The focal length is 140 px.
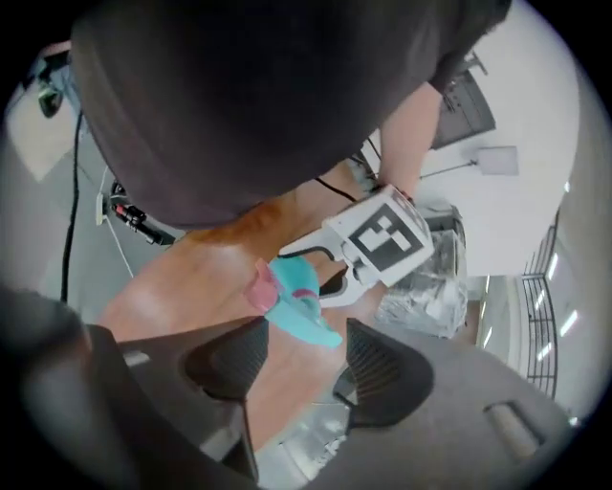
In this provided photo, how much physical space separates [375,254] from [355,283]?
0.073 metres

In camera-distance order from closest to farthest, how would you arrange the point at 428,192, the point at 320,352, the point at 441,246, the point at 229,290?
the point at 229,290, the point at 320,352, the point at 441,246, the point at 428,192

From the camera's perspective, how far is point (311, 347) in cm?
36.0

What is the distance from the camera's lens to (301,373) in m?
0.335

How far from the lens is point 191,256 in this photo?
242 millimetres

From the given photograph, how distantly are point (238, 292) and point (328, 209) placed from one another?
0.337m

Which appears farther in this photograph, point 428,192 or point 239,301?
point 428,192

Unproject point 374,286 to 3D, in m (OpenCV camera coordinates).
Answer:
(0.263, 0.163, 0.530)

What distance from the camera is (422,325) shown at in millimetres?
749

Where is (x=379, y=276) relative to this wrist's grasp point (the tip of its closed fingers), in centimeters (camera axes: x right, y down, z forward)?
(8.3, -2.1, 3.6)

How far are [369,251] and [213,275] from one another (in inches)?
11.28

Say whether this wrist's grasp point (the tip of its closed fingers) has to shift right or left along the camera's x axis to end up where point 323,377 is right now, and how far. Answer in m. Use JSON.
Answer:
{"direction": "right", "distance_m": 0.059}

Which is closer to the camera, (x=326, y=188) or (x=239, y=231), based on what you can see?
(x=239, y=231)

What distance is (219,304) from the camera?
0.851 ft

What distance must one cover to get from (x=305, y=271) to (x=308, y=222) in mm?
206

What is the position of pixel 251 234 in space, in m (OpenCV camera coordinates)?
(-0.125, -0.023, 0.311)

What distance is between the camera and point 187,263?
236 millimetres

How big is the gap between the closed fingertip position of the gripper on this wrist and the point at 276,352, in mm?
303

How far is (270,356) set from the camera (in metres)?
0.299

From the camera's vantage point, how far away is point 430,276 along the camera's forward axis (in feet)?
1.921

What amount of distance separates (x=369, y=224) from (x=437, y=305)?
2.821ft

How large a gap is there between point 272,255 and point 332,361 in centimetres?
39.5

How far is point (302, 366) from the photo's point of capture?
1.115 feet

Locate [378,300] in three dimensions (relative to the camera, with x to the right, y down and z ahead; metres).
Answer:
(0.288, 0.223, 0.537)

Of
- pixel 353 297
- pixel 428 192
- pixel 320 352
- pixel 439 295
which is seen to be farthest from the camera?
pixel 428 192

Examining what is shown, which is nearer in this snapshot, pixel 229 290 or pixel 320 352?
pixel 229 290

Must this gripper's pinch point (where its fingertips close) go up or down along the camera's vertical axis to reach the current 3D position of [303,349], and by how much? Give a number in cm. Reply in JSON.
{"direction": "down", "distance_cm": 23.4}
